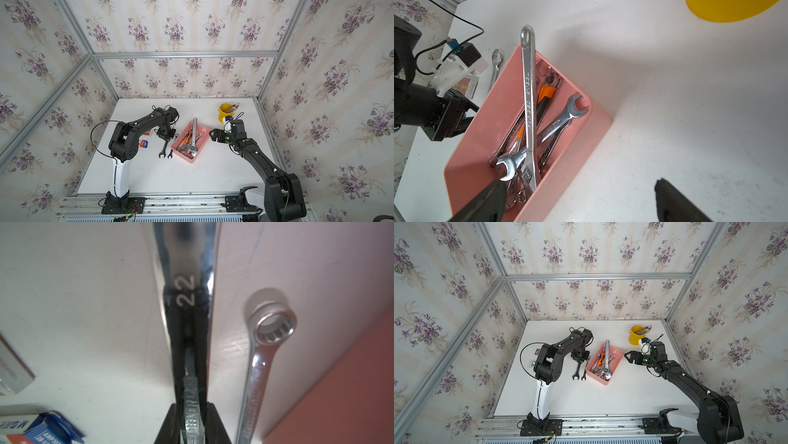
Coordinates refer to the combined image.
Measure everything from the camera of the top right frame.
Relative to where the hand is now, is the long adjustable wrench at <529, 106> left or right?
left

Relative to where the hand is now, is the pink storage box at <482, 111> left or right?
left

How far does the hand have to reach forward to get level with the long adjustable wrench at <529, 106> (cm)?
13.4

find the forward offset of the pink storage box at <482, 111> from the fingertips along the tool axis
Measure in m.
0.168

